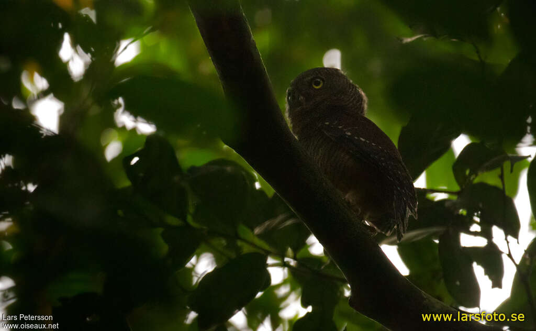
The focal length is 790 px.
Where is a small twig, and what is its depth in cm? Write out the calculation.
Position in the image: (281, 257)
Edges: (208, 230), (347, 282)
Size in pixels = √((347 - 208)² + (282 - 230)²) = 148 px
Real size ≈ 13.9 cm
Depth = focal length · real size / size in pixels = 790 · 13.9 / 148 = 74.2 cm
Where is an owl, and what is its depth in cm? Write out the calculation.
Position in the image: (351, 148)
Edges: (301, 74), (404, 232)
Size in pixels = √((404 - 301)² + (232 - 74)²) = 189 px
Real size ≈ 22.0 cm
Depth = focal length · real size / size in pixels = 790 · 22.0 / 189 = 92.0 cm
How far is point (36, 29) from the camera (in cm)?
41.7
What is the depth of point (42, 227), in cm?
41.1
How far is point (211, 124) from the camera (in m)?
0.400
